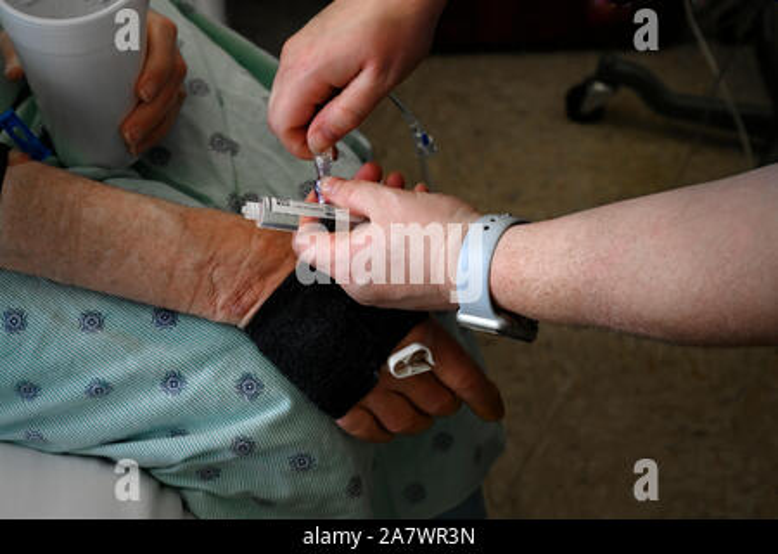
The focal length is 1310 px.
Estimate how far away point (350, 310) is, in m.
0.800
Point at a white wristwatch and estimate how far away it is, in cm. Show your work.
Position in the image: (479, 283)
Endpoints: (478, 220), (495, 333)
Size in pixels = √((495 − 478)² + (333 − 220)²) = 114 px
Actual size ≈ 6.3 cm
Distance from the camera = focal length × actual size ÷ size in pixels = 1310 × 6.3 ÷ 114 = 72.4 cm
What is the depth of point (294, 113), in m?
0.813
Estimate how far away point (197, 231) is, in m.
0.807
